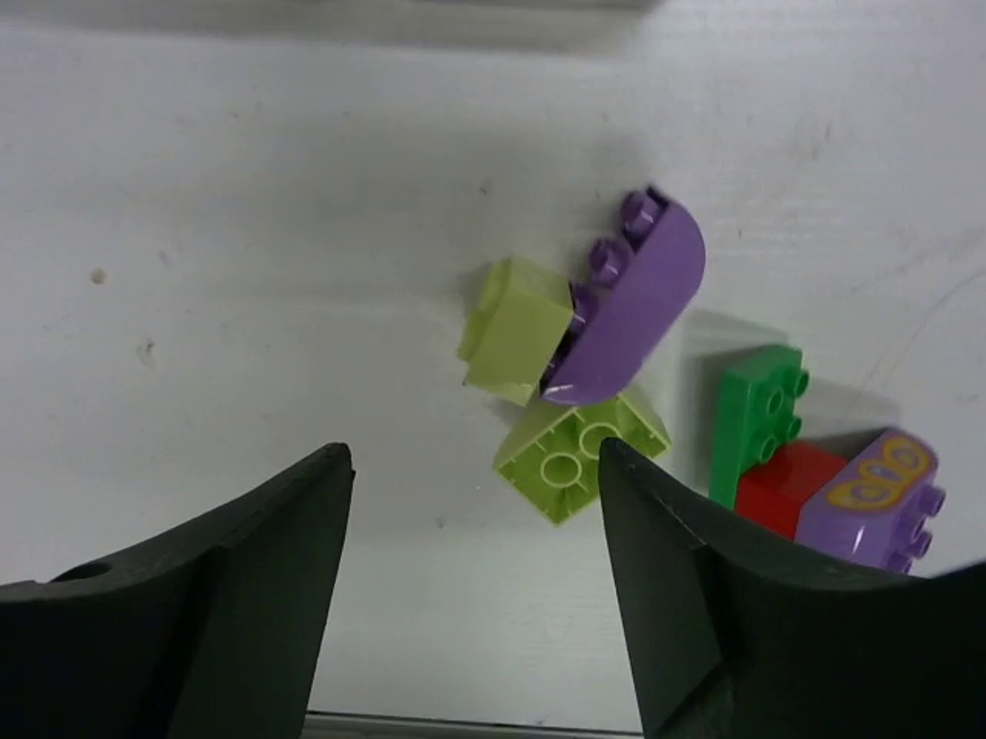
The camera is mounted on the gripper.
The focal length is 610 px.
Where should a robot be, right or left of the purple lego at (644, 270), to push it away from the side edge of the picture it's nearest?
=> right
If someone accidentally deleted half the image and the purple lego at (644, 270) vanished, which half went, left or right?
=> right
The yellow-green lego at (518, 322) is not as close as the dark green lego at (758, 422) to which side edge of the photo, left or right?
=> right
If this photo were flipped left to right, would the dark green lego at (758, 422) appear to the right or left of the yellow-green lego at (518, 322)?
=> left
